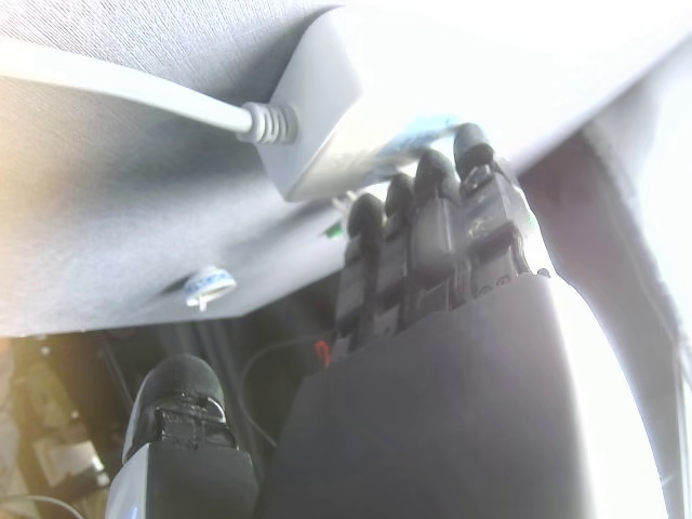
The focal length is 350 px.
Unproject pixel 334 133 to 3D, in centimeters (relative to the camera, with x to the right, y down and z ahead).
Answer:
(-1.1, -4.4, 10.9)

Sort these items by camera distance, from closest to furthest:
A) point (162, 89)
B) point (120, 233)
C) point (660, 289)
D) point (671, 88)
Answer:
point (162, 89) → point (120, 233) → point (671, 88) → point (660, 289)

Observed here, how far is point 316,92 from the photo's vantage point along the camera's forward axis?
0.11 meters

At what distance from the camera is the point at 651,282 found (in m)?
0.60

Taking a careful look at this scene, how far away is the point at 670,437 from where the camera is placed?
54.9 cm

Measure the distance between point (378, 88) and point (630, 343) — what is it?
0.72 meters

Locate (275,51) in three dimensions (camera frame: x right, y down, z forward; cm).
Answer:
(-2.9, -6.9, 10.8)

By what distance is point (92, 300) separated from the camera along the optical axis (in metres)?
0.24

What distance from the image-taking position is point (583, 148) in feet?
1.93

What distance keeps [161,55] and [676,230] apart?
0.68 m

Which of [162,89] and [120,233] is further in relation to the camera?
[120,233]

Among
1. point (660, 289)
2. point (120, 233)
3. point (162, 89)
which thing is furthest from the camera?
point (660, 289)

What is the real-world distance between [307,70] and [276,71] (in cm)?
1.5

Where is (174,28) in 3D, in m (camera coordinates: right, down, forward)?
(-0.048, -0.061, 0.086)

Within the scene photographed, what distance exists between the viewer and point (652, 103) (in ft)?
1.39

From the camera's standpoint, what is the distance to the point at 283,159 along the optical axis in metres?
0.12

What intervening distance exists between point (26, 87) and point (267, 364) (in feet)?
2.38

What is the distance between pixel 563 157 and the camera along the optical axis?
61.8cm

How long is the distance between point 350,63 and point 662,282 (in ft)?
2.33

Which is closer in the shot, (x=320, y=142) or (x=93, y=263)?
(x=320, y=142)

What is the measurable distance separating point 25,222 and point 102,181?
3.4 cm

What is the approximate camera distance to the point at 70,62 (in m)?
0.07

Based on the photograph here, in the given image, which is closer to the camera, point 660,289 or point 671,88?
point 671,88
